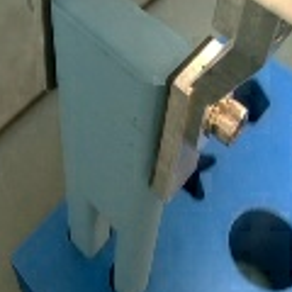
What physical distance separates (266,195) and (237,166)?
2.4 cm

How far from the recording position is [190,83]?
0.115 metres

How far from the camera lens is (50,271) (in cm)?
22.0

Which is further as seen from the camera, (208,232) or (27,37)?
(27,37)

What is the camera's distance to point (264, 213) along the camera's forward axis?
25.4 cm

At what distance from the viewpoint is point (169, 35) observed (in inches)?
5.04

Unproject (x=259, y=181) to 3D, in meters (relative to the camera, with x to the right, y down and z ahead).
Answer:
(0.073, 0.018, 0.263)

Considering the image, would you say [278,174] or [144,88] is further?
[278,174]

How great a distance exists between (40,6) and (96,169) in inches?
2.17

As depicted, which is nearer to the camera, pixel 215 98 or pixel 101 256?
pixel 215 98

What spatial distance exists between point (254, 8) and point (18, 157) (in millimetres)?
271

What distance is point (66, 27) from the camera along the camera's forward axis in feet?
0.437

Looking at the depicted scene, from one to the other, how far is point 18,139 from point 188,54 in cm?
25.1

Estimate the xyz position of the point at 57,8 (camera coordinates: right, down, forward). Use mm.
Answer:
(-31, -36, 132)

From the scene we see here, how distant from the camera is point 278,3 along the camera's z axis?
7.5cm

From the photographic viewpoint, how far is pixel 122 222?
16.8 centimetres

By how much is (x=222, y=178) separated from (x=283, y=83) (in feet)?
0.296

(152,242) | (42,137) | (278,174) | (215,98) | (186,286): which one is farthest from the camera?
(42,137)

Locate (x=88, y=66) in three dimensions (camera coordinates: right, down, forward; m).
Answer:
(-0.020, -0.021, 0.134)

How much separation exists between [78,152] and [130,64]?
55 mm

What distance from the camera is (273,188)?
26.1 cm

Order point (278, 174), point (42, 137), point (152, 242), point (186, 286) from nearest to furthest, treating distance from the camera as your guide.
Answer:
point (152, 242) → point (186, 286) → point (278, 174) → point (42, 137)

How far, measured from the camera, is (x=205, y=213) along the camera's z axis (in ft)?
0.815
